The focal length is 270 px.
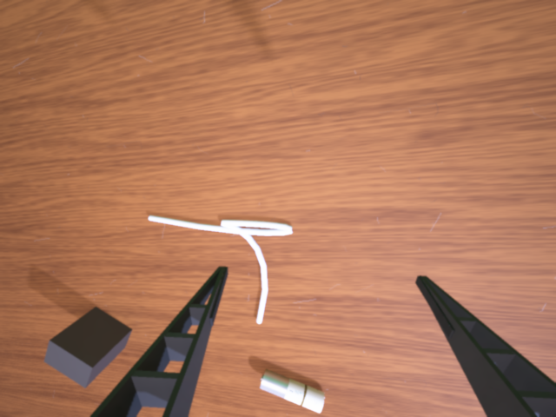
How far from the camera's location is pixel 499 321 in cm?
22.1

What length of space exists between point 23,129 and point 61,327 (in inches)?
9.63

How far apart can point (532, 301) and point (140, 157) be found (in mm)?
354

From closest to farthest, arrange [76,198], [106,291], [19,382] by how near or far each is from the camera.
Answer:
[76,198]
[106,291]
[19,382]

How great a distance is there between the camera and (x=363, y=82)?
0.635 feet

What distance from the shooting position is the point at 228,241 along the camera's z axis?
25.5 centimetres

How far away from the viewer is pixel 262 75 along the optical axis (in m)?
0.207

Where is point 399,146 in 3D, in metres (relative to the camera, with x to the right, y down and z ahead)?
(0.091, -0.047, 0.200)

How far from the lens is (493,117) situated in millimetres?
183

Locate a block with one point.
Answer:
(87, 346)

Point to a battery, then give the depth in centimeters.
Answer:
[292, 390], 26.9 centimeters

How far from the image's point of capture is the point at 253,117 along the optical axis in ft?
0.713

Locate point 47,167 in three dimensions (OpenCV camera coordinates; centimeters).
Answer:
(-23.9, -4.3, 27.6)

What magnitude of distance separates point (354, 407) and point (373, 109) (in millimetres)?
293

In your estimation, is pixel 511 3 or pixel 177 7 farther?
pixel 177 7

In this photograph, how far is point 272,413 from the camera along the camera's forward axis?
30.5cm

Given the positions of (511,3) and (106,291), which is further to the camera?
(106,291)

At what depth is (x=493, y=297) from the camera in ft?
0.709

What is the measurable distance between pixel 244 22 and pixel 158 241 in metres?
0.211
